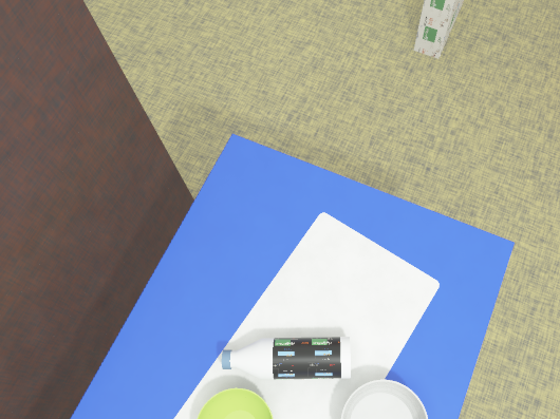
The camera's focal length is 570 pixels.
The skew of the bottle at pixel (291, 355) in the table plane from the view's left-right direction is 1°.
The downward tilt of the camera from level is 67°.
